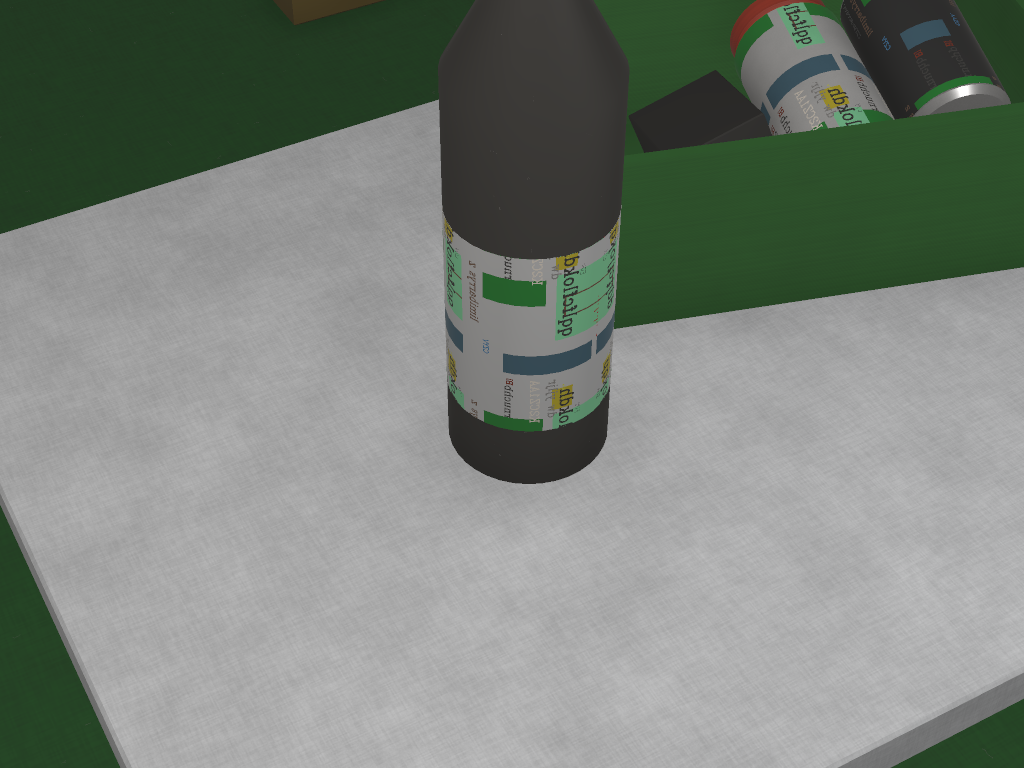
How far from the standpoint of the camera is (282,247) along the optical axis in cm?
105.5

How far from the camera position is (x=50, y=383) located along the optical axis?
3.167 feet

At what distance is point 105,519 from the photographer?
89.1 cm

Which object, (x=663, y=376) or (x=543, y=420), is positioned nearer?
(x=543, y=420)

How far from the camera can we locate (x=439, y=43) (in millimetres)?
2374

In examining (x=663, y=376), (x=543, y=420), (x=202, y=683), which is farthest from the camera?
(x=663, y=376)

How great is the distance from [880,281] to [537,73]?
0.36 m

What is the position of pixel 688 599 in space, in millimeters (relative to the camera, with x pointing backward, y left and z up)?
(-854, -88, -108)

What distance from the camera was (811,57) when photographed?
1015 millimetres

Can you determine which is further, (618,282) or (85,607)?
(618,282)

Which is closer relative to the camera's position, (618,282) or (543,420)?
(543,420)

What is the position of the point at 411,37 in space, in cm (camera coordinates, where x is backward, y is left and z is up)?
(-238.5, 14.1, 48.5)

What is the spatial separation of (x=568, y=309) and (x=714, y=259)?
0.587ft

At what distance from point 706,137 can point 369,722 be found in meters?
0.41

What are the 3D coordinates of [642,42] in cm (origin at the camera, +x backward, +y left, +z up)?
(-110.3, -8.4, 22.1)

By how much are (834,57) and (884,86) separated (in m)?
0.04

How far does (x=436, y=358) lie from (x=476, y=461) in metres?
0.09

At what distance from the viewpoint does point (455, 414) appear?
909mm

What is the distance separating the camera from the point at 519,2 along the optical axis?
2.420 ft

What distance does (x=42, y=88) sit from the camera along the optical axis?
7.510ft

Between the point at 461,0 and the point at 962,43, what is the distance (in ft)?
5.03

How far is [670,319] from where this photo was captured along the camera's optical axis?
100.6 cm

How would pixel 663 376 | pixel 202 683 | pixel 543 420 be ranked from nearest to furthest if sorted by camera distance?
pixel 202 683 < pixel 543 420 < pixel 663 376
